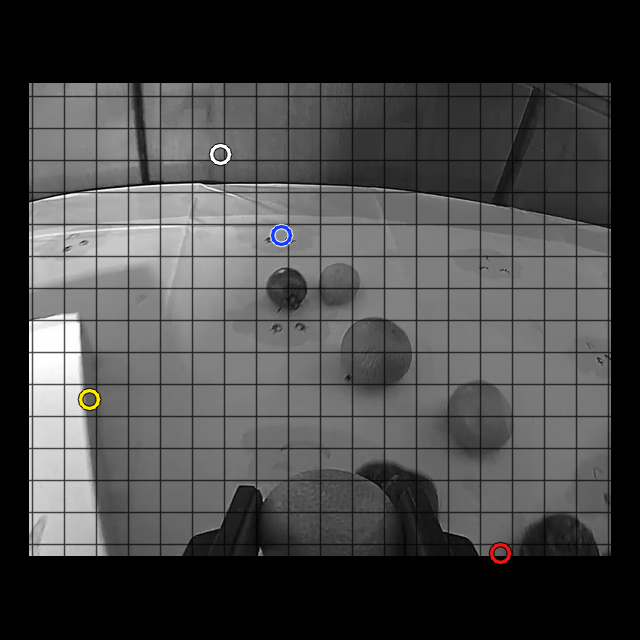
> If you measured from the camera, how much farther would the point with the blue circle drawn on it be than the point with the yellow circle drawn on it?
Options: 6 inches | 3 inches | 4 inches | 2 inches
6 inches
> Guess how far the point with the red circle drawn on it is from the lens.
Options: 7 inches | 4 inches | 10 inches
7 inches
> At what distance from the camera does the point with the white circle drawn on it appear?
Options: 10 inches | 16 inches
16 inches
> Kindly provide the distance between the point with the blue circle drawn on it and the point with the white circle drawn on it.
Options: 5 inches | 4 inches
5 inches
